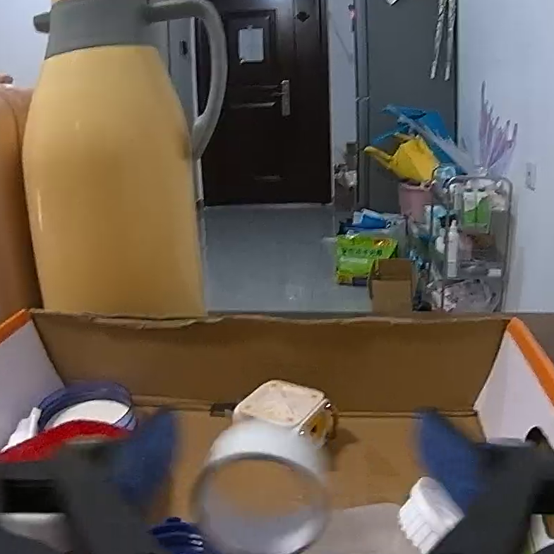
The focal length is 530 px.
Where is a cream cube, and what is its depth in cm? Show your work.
Location: (285, 408)
Opposite edges: (245, 397), (335, 423)
Span in pixels = sqrt((335 - 245)^2 + (423 - 397)^2) = 94 px
Real span ≈ 5.4 cm
Depth = focal length * real span / span in pixels = 530 * 5.4 / 94 = 30.4 cm
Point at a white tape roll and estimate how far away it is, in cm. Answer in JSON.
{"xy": [264, 496], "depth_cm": 25.7}
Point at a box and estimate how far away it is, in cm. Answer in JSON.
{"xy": [271, 355], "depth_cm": 32.7}
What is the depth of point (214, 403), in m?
0.343
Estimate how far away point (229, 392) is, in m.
0.339
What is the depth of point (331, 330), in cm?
31.7
